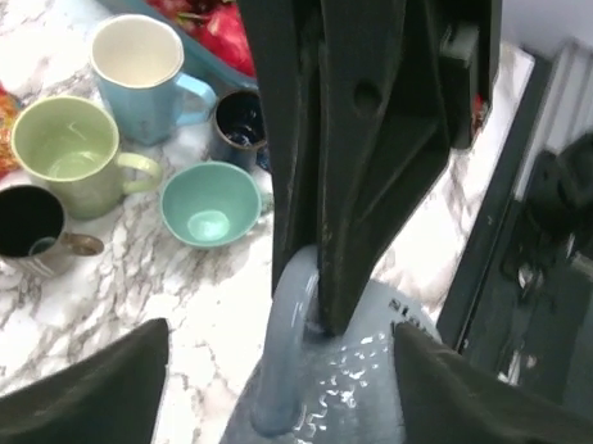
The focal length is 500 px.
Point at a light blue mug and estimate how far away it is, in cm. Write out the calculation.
Position in the image: (141, 67)
Opposite edges: (137, 14), (137, 141)
Size in pixels = 141 - 14 = 127 px
Real size ≈ 11.9 cm
Distance = focal length × real size / size in pixels = 500 × 11.9 / 127 = 46.9 cm
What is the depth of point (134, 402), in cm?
11.2
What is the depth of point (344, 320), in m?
0.17
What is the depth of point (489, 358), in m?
0.55
